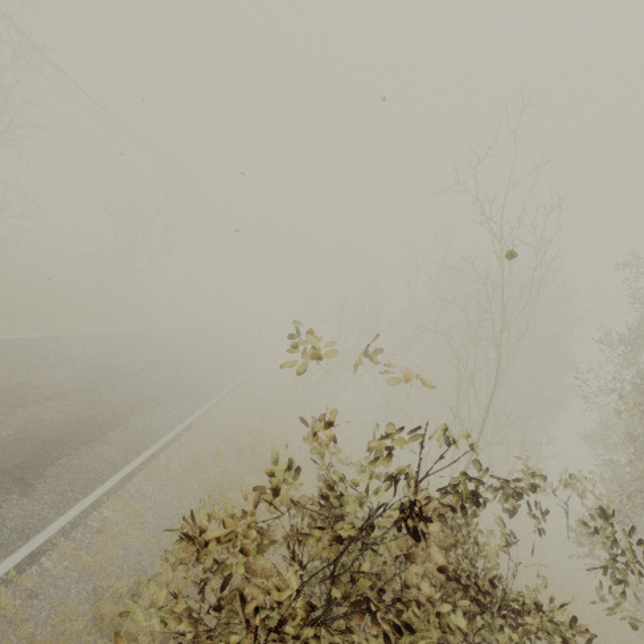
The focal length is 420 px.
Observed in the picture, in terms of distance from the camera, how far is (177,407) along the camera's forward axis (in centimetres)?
1749

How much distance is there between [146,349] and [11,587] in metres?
17.7

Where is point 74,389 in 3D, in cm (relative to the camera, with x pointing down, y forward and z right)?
(229, 1458, -805)

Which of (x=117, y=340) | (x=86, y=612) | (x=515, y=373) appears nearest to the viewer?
(x=86, y=612)

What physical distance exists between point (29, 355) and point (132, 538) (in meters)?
9.75

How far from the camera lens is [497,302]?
90.6 ft

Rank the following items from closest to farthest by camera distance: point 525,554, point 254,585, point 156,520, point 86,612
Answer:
point 254,585 → point 86,612 → point 156,520 → point 525,554

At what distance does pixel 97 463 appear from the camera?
1104cm

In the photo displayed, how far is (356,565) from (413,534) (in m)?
1.47

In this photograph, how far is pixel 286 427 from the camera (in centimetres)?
2239

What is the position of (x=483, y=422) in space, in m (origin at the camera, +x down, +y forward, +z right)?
(3.29, 13.13, 5.24)

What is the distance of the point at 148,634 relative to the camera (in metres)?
6.75

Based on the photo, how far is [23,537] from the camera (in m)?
7.79

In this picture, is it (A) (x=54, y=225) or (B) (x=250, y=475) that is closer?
(B) (x=250, y=475)

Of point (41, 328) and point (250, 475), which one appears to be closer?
point (250, 475)

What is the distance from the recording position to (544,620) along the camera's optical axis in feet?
11.6

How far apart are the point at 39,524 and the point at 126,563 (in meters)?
1.75

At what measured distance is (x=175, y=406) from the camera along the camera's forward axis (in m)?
17.5

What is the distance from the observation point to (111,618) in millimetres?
6717

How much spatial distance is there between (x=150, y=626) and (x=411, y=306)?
2267 cm

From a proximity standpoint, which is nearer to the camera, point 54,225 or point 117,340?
point 117,340

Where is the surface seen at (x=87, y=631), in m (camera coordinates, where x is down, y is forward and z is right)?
(4.85, 6.72, -3.62)
